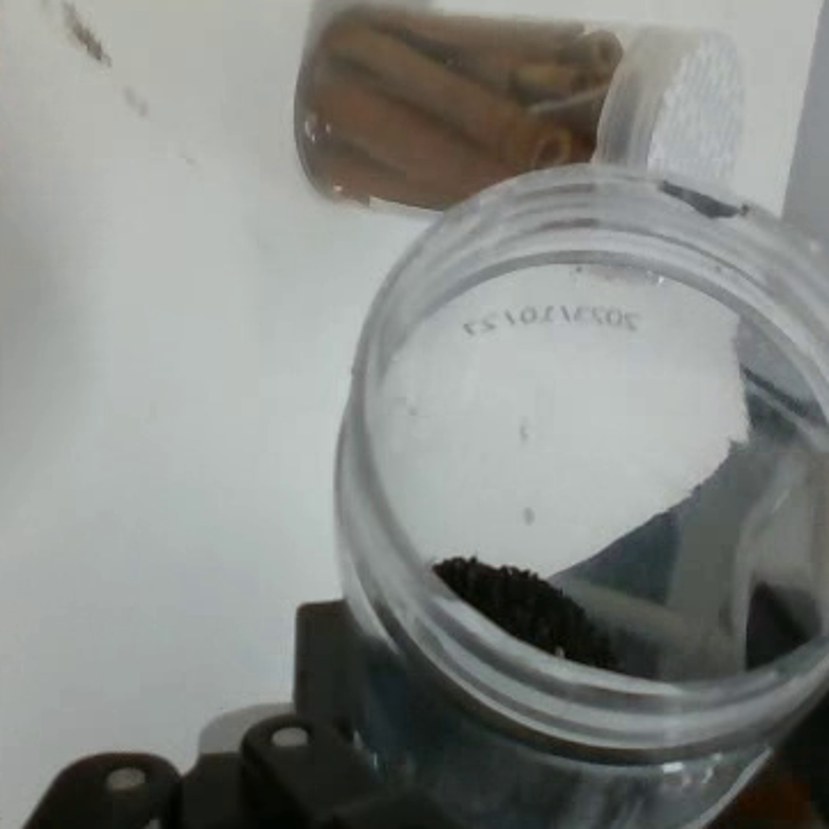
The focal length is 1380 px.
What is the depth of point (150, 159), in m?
0.383
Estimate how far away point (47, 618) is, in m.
0.397
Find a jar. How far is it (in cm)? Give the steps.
Location: (428, 109)
Opposite edges: (297, 99), (741, 133)
Span in the image = √((741 − 297)² + (133 − 99)²) = 445 px
Real span ≈ 13.2 cm
Depth = focal length × real span / span in the image = 1380 × 13.2 / 445 = 40.9 cm
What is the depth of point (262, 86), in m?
0.413
